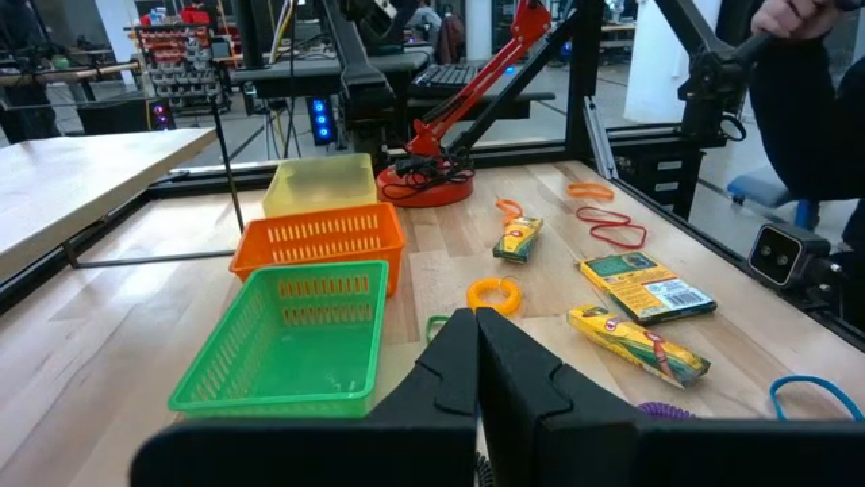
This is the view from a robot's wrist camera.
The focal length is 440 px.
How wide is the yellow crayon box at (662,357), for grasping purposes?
2.5cm
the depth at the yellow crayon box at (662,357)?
29.5cm
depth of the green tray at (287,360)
34.5cm
